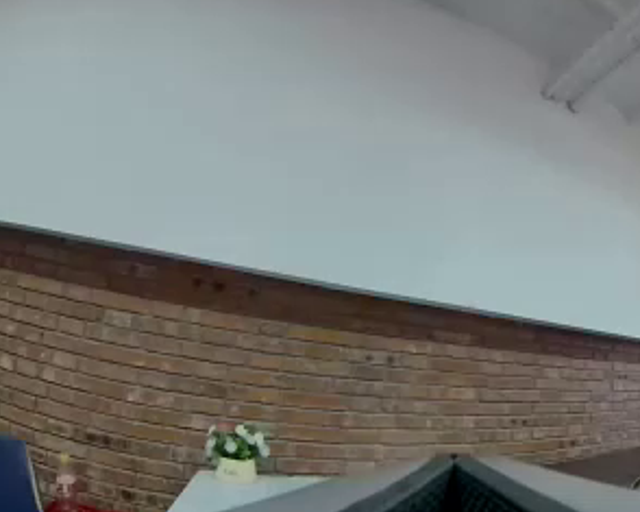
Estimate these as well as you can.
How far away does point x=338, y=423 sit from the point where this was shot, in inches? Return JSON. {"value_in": 42.8}
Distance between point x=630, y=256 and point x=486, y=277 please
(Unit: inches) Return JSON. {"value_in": 41.5}
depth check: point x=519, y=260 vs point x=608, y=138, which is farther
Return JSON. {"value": "point x=608, y=138"}
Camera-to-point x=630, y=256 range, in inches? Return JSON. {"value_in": 50.1}
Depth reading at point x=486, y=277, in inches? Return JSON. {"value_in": 45.0}
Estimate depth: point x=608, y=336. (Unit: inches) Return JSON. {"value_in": 49.5}
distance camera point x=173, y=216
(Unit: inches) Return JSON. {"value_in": 43.4}
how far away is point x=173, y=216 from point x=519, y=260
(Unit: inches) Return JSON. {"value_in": 50.6}
